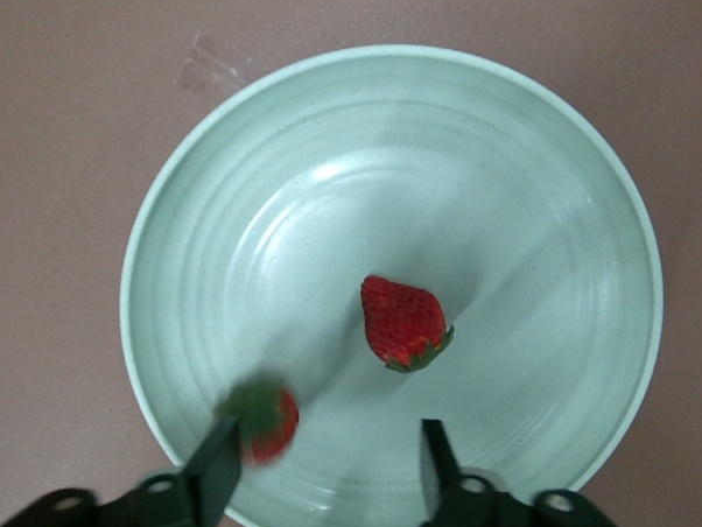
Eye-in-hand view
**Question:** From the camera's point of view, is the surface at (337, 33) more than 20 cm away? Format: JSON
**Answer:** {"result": false}

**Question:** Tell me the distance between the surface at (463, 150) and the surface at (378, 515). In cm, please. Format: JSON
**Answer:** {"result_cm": 15.6}

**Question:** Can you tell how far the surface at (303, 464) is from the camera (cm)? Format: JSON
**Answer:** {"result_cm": 19.0}

